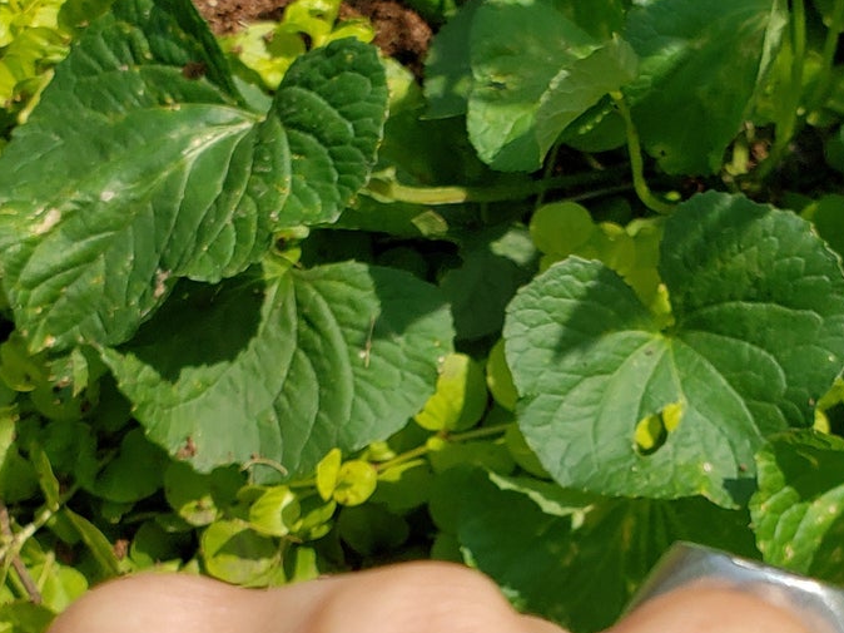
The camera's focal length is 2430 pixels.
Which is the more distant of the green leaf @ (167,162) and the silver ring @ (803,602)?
Farther: the green leaf

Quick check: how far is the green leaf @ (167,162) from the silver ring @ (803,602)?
The distance is about 134 mm.

